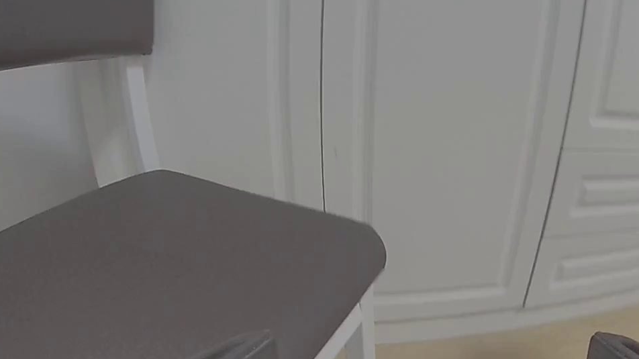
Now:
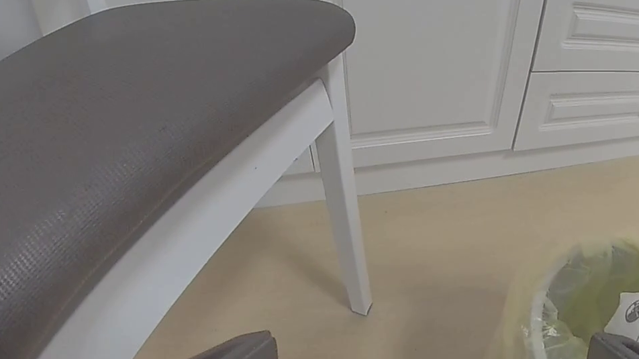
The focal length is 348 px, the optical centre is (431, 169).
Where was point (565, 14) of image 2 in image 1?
[574, 186]
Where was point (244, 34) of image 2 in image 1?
[297, 269]
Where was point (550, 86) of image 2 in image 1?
[560, 249]
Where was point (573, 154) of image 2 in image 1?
[583, 306]
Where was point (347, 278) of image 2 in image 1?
out of view
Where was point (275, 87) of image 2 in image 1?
[326, 336]
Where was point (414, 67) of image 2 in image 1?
[434, 237]
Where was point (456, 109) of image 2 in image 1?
[471, 273]
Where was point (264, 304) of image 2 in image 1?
out of view
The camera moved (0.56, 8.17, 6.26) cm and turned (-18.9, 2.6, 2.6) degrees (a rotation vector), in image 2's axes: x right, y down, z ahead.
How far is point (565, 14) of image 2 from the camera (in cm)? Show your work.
Match in image 1: (574, 186)
Lens distortion: too large to triangulate
Estimated depth ≈ 54.8 cm
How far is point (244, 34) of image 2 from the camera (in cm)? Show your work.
Match in image 1: (297, 269)
Lens distortion: too large to triangulate
Estimated depth ≈ 19.5 cm
